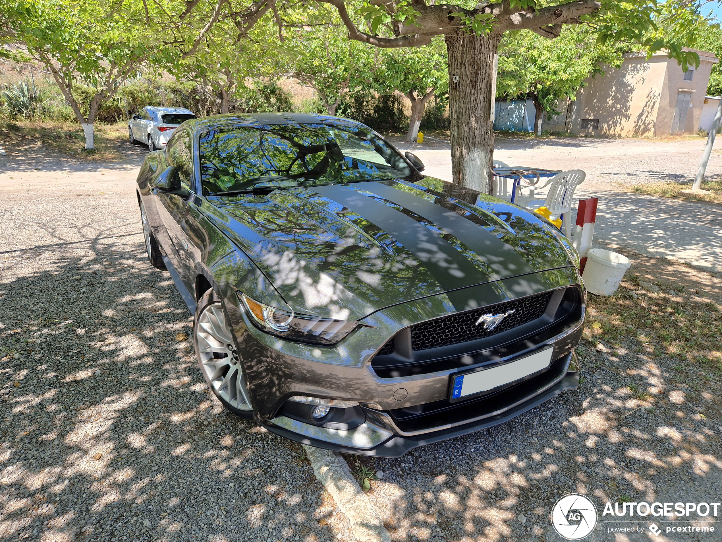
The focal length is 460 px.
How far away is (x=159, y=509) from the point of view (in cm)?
214

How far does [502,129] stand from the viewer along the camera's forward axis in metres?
29.4

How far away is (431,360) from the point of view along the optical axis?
6.99 ft

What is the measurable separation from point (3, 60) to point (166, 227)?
25836mm

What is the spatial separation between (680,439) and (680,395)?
0.50 meters

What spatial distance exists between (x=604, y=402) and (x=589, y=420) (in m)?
0.25

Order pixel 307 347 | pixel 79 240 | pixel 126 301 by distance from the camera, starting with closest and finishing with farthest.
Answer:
pixel 307 347, pixel 126 301, pixel 79 240

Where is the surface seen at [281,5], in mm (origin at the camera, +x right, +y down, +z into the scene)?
(-1426, -4749, 8258)

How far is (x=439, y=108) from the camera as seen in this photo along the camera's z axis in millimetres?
25484

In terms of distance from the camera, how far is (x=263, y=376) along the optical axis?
2.21 metres

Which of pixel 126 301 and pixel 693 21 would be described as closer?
pixel 126 301

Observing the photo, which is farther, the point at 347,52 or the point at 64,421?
the point at 347,52

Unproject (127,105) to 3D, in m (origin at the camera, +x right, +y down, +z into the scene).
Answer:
(-10.42, -7.40, 20.61)

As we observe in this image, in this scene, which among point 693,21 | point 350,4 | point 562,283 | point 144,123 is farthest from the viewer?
point 144,123

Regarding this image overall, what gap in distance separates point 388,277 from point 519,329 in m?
0.78

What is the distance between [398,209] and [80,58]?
13.0 m

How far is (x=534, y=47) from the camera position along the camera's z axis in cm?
2269

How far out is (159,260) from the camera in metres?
4.89

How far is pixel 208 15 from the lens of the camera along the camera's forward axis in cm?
850

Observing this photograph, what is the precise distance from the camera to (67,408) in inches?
111

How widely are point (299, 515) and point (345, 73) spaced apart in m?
18.8

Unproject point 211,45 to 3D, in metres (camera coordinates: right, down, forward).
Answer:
(-3.46, -5.21, 10.69)

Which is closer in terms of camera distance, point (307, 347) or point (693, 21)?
point (307, 347)
